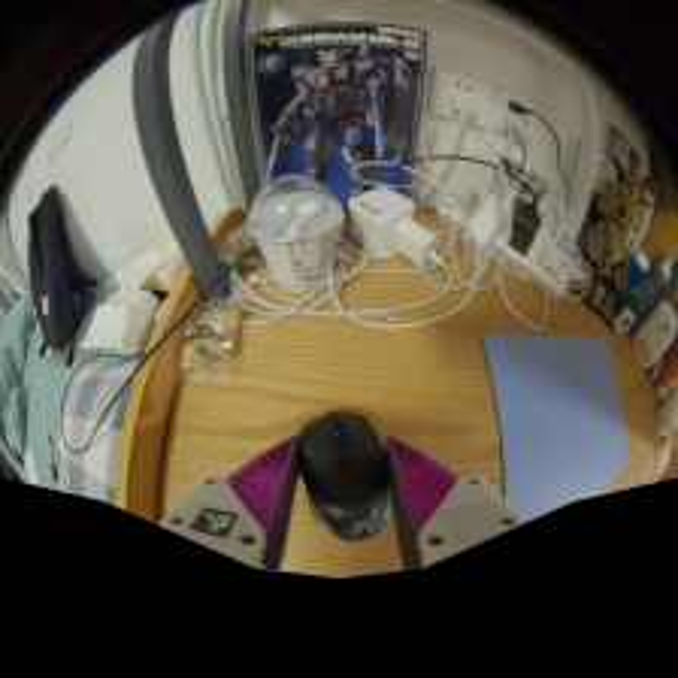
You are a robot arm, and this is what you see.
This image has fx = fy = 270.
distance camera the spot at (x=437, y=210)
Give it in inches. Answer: 14.0 in
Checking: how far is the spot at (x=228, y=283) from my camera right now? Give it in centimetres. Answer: 27.3 cm
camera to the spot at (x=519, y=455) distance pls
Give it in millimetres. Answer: 182 mm
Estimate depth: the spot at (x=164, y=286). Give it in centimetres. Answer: 40.3 cm
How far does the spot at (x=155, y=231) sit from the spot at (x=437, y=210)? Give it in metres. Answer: 0.563 m
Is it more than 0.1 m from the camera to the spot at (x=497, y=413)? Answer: Yes
